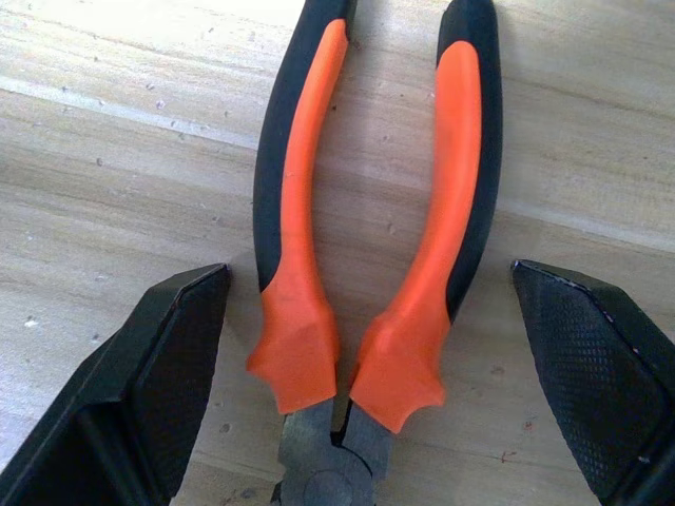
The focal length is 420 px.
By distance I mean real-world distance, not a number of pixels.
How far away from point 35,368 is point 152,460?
61 mm

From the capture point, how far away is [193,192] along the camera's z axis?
105 millimetres

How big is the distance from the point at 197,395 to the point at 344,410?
1.44 inches

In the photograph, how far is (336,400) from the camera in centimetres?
9.8

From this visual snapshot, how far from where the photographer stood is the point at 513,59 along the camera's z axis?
0.108 m

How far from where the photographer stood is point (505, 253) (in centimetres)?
10.4

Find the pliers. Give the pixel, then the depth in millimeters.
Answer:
[445,211], 89 millimeters

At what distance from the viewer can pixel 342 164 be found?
10.5cm

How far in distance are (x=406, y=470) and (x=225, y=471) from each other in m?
0.044

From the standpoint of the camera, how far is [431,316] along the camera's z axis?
8.7 centimetres

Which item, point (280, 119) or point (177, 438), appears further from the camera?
point (280, 119)

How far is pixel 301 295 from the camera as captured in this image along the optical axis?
0.288 ft

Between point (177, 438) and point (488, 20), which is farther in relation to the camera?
point (488, 20)

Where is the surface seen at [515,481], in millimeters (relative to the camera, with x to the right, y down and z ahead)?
(46, 57, 101)

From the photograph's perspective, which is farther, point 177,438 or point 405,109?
point 405,109

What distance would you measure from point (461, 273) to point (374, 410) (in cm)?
3.4

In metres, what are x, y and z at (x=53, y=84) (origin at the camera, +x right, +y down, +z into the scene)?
(-0.072, -0.044, 0.107)

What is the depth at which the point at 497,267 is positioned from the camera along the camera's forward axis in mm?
104
